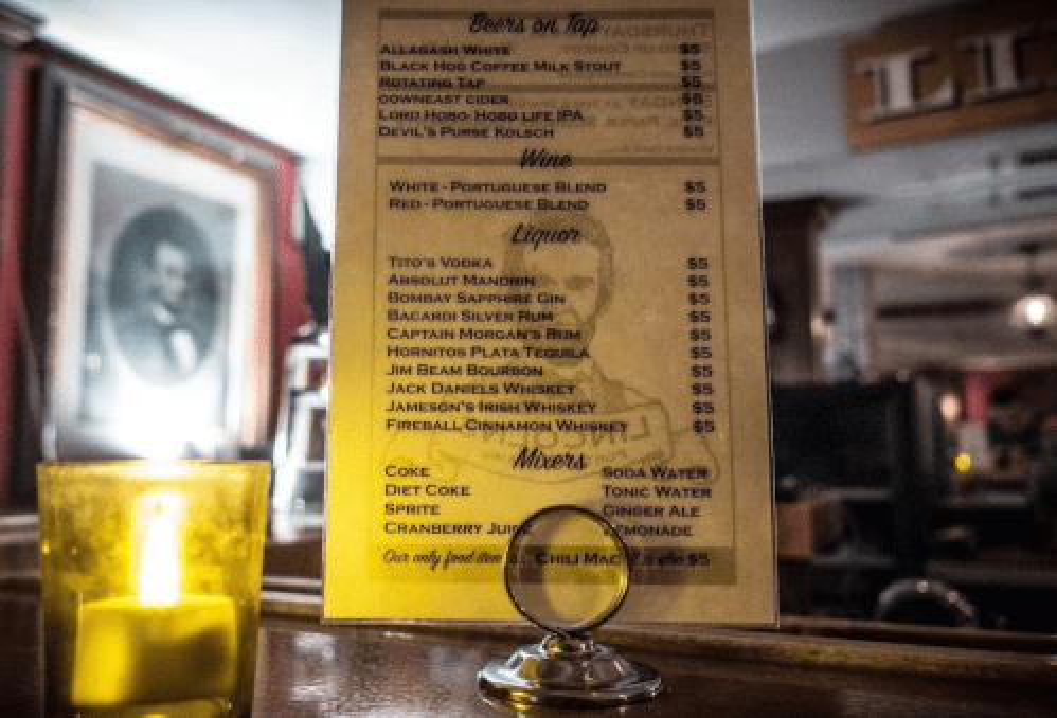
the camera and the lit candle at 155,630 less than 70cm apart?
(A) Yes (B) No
A

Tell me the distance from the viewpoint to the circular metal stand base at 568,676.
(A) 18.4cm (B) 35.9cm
B

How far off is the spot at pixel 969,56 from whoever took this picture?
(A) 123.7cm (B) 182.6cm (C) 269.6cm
B

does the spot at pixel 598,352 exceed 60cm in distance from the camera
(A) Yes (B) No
B

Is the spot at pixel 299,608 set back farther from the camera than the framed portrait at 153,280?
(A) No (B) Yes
A

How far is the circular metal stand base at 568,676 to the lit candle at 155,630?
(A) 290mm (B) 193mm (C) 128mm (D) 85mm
C

